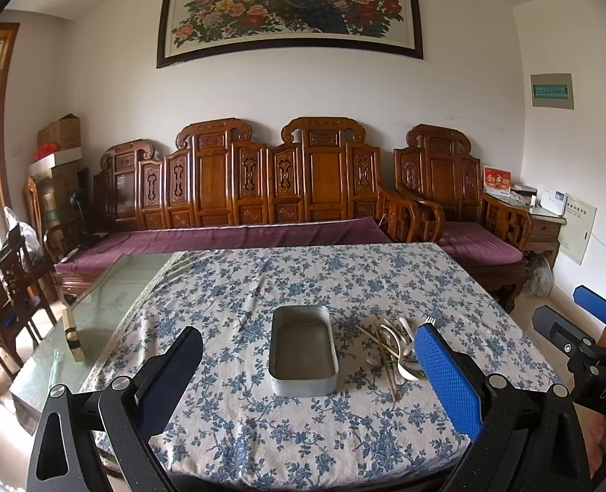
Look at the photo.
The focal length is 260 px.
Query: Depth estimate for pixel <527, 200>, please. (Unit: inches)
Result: Roughly 56.1in from the viewpoint.
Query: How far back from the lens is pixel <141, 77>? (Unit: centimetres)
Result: Depth: 131.9cm.
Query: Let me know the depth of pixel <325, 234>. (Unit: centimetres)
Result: Estimated at 140.5cm.
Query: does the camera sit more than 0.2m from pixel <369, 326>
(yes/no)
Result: yes
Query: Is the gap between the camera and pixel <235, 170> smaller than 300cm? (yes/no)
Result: yes
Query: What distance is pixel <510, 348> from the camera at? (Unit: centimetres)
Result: Depth: 44.5cm.
